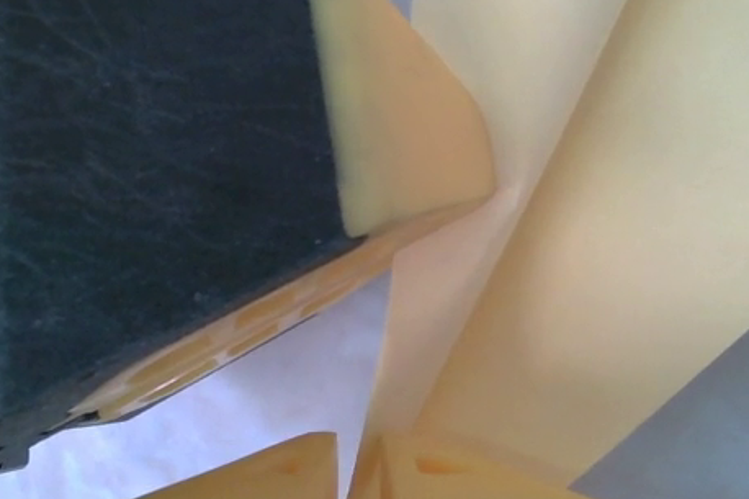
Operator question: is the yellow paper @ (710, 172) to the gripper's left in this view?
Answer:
no
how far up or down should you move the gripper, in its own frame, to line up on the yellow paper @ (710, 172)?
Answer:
up by 0.030 meters
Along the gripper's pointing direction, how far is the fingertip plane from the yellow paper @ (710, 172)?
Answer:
0.038 meters
